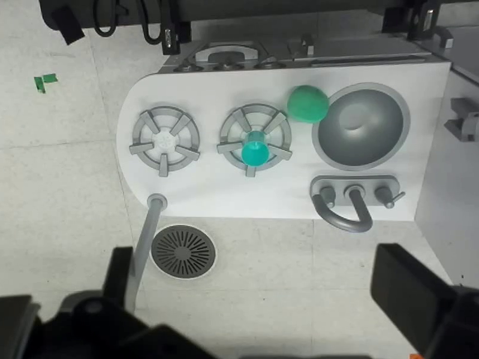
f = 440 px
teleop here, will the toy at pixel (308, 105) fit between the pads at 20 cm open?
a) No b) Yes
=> b
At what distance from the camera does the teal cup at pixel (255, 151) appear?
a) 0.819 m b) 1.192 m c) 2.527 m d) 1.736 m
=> a
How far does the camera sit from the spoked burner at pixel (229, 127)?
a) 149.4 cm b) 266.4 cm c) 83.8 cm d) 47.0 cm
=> c
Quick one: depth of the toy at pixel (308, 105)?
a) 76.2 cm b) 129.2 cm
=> a
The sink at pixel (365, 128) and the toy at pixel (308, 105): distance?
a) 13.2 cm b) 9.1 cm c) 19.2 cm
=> a
